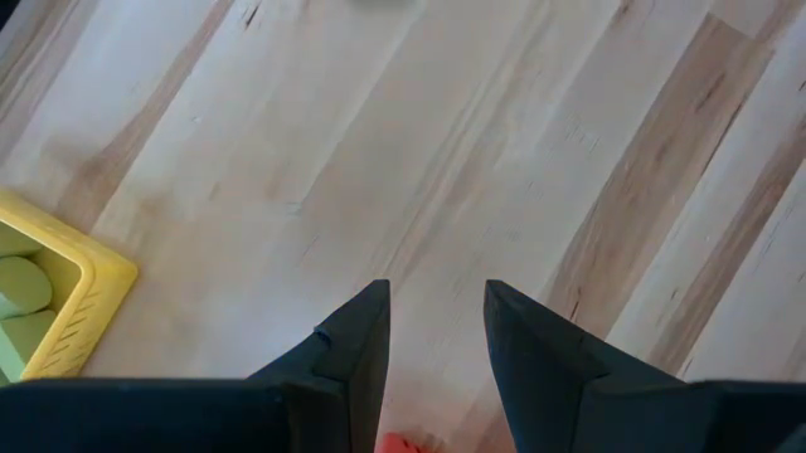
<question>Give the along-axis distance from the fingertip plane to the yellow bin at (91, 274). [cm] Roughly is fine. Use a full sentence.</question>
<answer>Along the gripper's pointing direction, the yellow bin at (91, 274) lies ahead of the fingertips by 5 cm.</answer>
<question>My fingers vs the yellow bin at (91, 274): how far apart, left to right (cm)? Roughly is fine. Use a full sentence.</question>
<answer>Measured sideways from the fingers, the position of the yellow bin at (91, 274) is 14 cm left.</answer>
